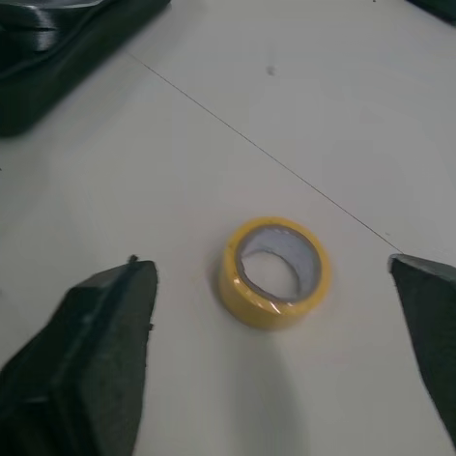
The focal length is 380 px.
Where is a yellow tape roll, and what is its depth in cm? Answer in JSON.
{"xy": [275, 236], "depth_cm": 16.6}
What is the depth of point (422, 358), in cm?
8.3
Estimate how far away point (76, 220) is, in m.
0.156
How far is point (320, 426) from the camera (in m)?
0.132
